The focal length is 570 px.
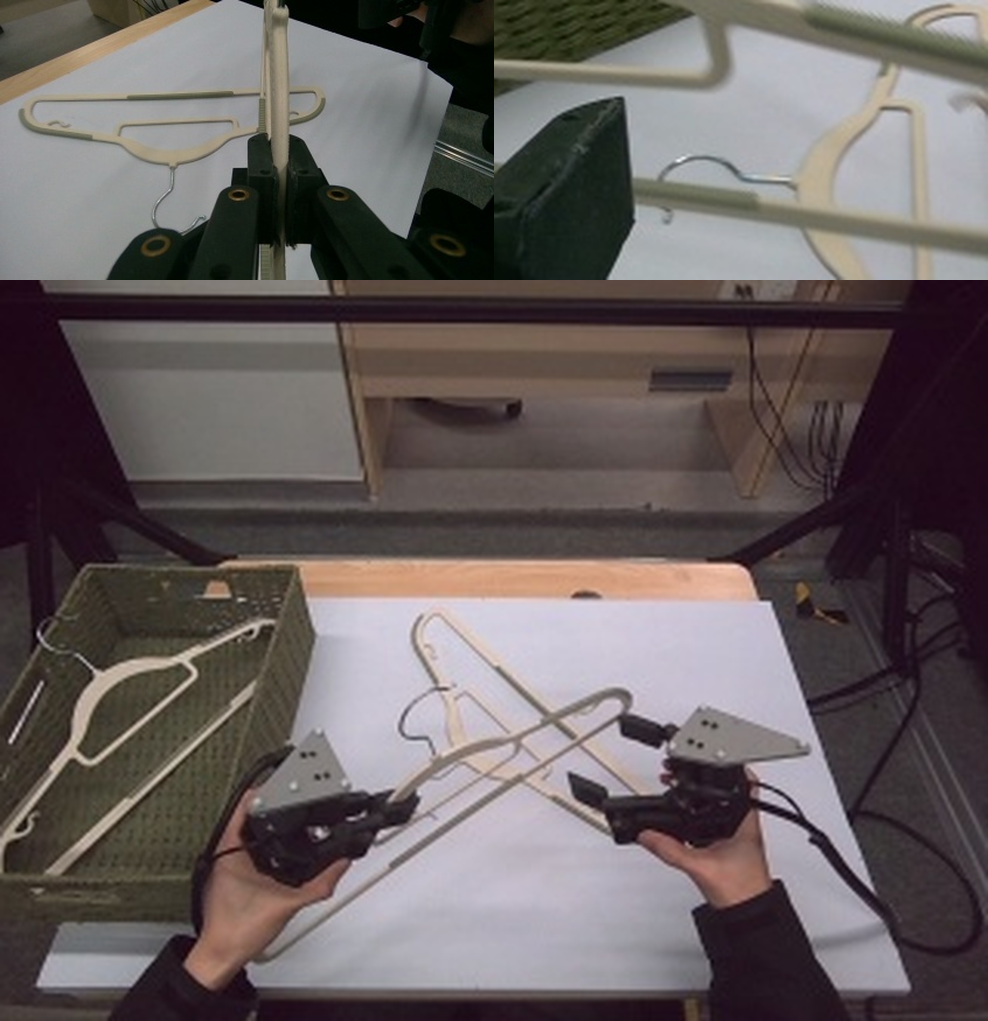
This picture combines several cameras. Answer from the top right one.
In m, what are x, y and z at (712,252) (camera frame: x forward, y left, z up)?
(0.297, 0.014, -0.057)

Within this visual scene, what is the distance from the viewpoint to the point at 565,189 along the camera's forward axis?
0.251 ft

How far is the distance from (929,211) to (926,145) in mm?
52

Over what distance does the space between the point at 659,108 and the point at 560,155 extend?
1.015 feet

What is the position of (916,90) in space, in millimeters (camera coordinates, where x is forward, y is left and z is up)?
(376, -119, 34)

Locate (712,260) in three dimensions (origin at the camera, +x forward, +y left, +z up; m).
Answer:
(0.294, 0.014, -0.060)

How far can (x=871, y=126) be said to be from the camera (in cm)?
35.5

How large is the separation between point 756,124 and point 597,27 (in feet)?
0.49

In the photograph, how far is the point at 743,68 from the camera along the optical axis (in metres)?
0.41

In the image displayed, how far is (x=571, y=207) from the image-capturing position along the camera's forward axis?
78 millimetres

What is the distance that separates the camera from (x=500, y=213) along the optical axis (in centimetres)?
6.7

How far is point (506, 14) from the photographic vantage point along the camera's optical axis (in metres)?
0.39

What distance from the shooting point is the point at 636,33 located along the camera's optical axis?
44.8 cm

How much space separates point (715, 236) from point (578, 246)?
0.742 feet

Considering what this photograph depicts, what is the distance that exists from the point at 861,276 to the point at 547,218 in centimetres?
22.6

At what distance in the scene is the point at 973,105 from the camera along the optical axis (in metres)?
0.36

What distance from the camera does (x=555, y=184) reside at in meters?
0.07

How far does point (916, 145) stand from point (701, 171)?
0.422ft
